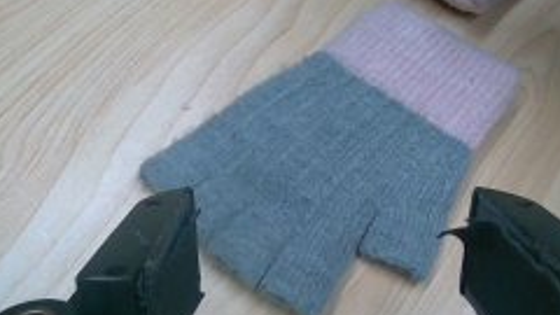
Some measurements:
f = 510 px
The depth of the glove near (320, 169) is 0.204 m.
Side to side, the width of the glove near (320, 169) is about 0.106 m.
